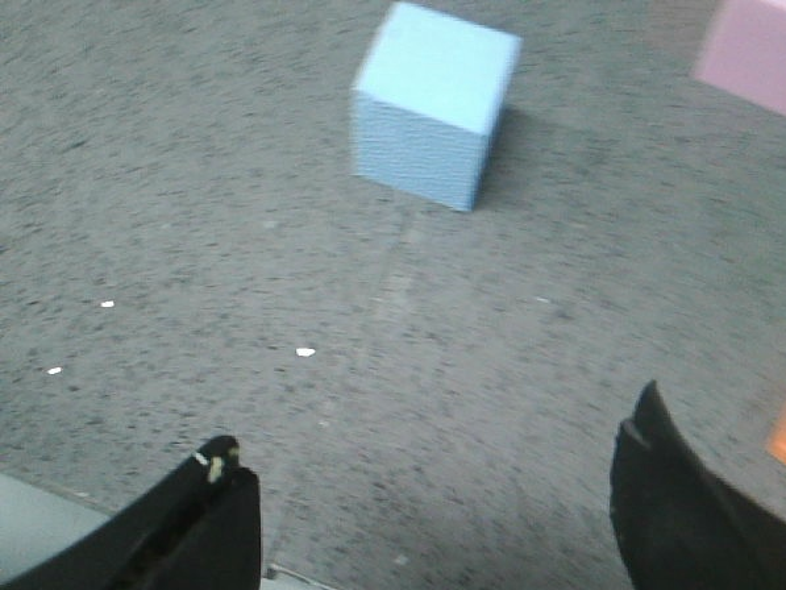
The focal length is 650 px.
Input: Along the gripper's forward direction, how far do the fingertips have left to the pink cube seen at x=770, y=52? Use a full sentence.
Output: Along the tool axis, the pink cube seen at x=770, y=52 sits beyond the tool tip by 273 mm.
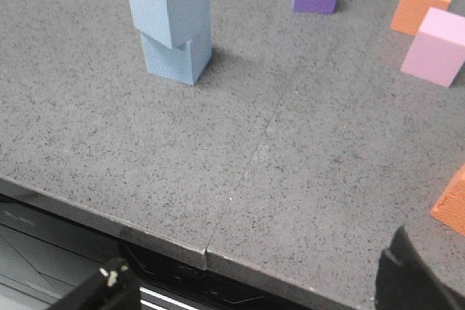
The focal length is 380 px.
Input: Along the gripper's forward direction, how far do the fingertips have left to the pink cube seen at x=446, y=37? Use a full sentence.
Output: Along the tool axis, the pink cube seen at x=446, y=37 sits beyond the tool tip by 372 mm.
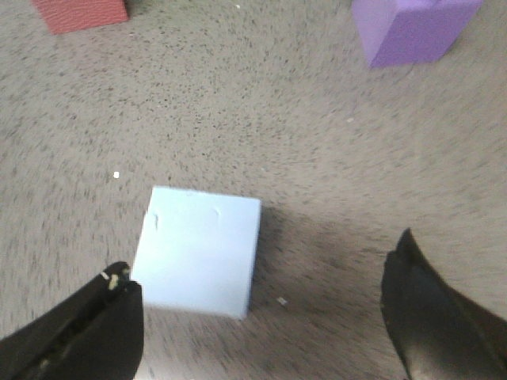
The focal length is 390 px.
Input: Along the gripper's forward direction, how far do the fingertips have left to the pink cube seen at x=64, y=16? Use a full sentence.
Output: Along the tool axis, the pink cube seen at x=64, y=16 sits beyond the tool tip by 219 mm.
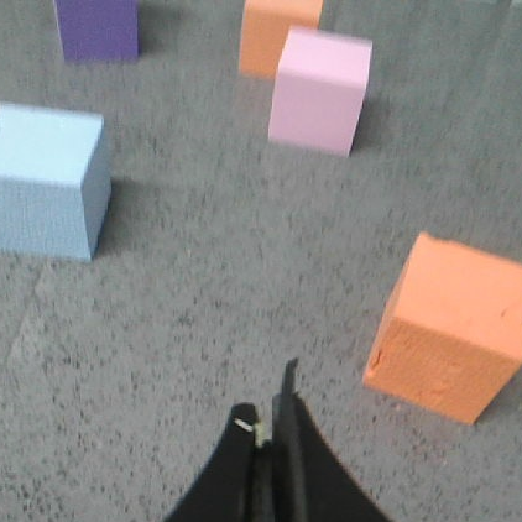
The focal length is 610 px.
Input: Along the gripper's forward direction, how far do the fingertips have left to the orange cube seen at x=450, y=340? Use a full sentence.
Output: Along the tool axis, the orange cube seen at x=450, y=340 sits beyond the tool tip by 149 mm.
